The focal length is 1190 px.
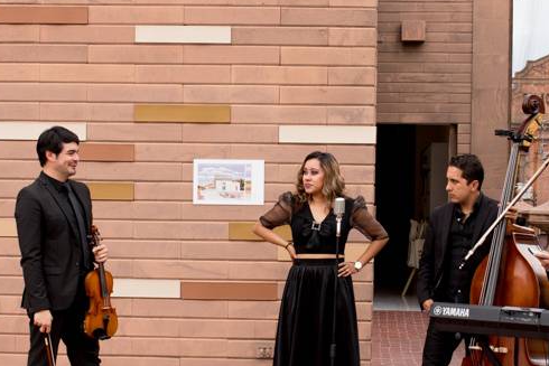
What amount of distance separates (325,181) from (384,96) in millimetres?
9719

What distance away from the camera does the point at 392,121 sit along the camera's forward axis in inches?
652

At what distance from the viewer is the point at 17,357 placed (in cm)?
831

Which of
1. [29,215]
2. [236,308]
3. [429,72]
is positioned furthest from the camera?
[429,72]

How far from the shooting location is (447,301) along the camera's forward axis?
22.5ft

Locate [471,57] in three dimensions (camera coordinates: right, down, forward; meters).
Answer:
(2.74, -1.75, 16.47)

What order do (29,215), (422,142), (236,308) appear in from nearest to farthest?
(29,215), (236,308), (422,142)

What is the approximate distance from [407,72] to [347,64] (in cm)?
850

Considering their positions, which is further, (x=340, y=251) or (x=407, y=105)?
(x=407, y=105)

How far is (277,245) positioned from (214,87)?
130 cm

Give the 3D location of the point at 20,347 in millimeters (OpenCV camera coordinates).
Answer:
(-1770, 1150, 8307)

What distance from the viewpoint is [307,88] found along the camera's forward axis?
819 centimetres

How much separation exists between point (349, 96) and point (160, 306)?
195cm

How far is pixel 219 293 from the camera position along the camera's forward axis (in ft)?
26.9

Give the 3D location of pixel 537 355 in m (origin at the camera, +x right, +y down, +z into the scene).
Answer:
(1.35, 0.88, 6.02)

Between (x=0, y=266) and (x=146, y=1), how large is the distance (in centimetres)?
211

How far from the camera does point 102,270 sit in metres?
6.71

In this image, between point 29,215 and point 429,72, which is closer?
point 29,215

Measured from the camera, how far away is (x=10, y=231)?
8.33 metres

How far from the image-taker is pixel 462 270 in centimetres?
664

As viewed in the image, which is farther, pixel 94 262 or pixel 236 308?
pixel 236 308

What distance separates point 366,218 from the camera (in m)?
7.11

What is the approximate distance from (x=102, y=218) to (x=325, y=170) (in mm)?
1985
